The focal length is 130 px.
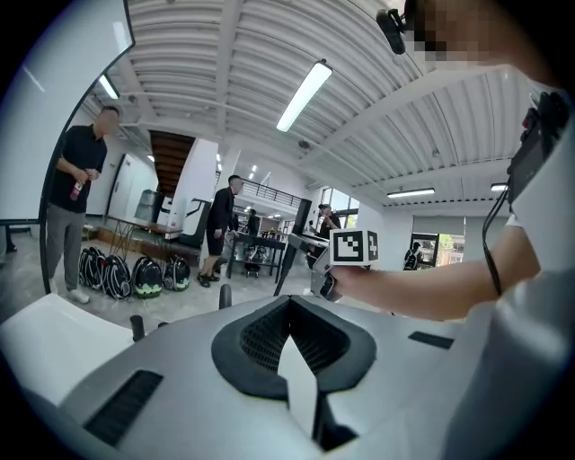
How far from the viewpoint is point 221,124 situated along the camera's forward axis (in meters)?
2.021

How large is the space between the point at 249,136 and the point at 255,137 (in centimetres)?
14.6

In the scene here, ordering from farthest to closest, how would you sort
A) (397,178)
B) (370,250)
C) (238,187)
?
(397,178) > (238,187) > (370,250)

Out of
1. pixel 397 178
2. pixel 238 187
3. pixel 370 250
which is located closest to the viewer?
pixel 370 250

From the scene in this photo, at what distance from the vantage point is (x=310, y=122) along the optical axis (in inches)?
73.98

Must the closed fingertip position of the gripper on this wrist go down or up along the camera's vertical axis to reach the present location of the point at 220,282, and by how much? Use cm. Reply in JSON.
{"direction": "down", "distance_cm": 80.2}

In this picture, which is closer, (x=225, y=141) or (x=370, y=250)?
(x=370, y=250)

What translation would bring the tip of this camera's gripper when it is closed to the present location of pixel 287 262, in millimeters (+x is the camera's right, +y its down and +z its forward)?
(-14, 32, 255)

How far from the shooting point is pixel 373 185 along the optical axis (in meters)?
3.296

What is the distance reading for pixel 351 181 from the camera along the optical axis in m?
3.601

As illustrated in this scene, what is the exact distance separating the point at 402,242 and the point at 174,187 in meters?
7.838

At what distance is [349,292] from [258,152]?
10.606 ft

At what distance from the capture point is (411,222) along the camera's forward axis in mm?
3698

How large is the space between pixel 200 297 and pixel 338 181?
409.3 centimetres

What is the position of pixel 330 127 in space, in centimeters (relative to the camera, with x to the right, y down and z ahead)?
(68.1, -175.2, 186.9)

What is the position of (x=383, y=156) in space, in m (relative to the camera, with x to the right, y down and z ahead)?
(1.857, -1.489, 2.151)

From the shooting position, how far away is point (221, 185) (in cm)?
251.1

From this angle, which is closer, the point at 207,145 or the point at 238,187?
the point at 238,187

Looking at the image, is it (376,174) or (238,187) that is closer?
(238,187)

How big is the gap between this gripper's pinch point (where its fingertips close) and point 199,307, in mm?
1745

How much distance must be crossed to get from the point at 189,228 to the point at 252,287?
1930 mm

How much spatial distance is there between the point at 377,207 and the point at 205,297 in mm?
5683

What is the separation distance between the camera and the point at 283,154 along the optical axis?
292.3cm

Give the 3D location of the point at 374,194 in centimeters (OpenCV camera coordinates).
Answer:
(277.3, -122.2, 390.5)

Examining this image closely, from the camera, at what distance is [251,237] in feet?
8.053

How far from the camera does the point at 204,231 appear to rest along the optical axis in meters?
2.633

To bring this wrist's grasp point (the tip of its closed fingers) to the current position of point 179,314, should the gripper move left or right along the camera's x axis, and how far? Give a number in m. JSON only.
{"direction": "left", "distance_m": 1.136}
